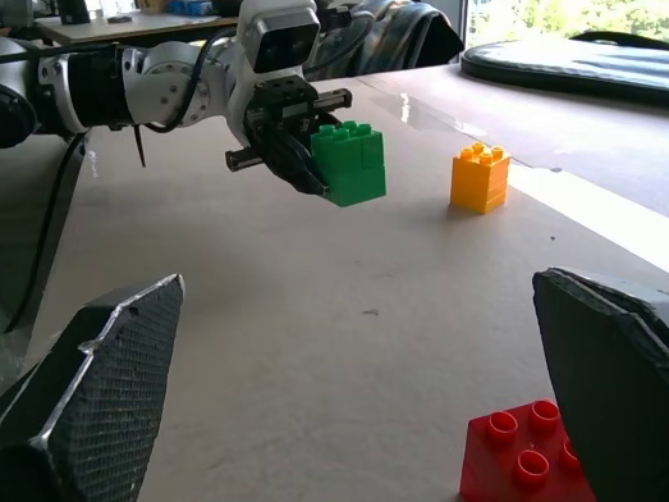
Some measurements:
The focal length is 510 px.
- What's the camera depth reading for pixel (403, 343) in m? Tell me briefly.
- Close to 0.255 m.
- What's the camera depth reading for pixel (491, 302) in m? Tell me briefly.
- Close to 0.278 m.
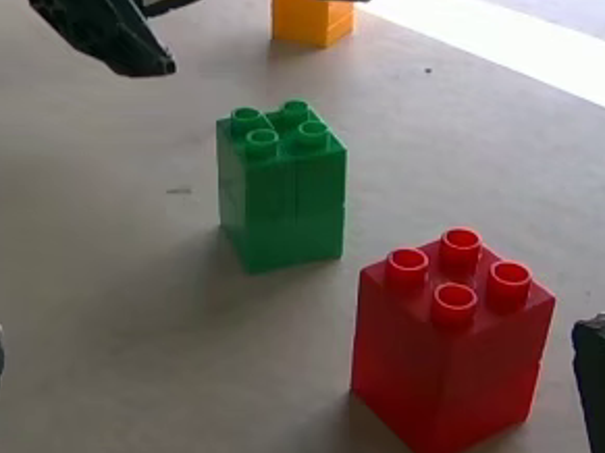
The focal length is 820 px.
- What's the camera depth reading for pixel (500, 406) in m? Tell me briefly.
- Close to 0.189 m.
- What's the camera depth reading for pixel (437, 32) in m? Tell me briefly.
- Close to 0.410 m.
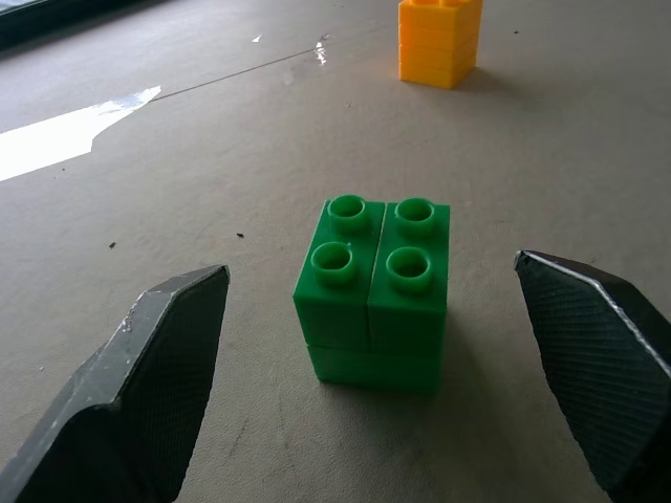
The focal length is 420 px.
- What's the camera depth reading for pixel (469, 259) in m? Tell me briefly.
- Close to 0.141 m.
- What's the camera depth reading for pixel (351, 438) in m? Tell me briefly.
- Close to 0.104 m.
